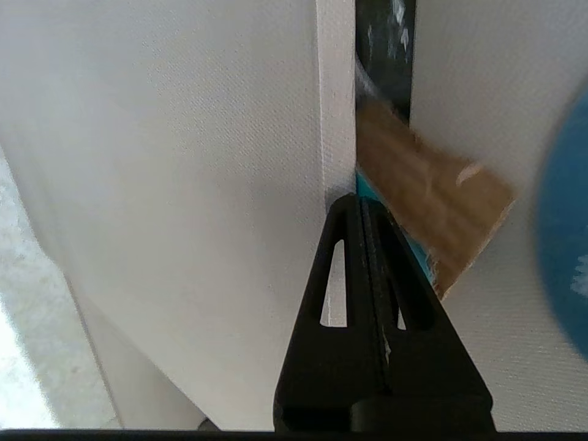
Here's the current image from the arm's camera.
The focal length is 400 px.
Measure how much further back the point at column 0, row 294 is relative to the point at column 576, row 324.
47.3cm

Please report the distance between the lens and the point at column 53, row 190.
38.8cm

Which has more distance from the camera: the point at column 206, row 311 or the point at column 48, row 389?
the point at column 48, row 389

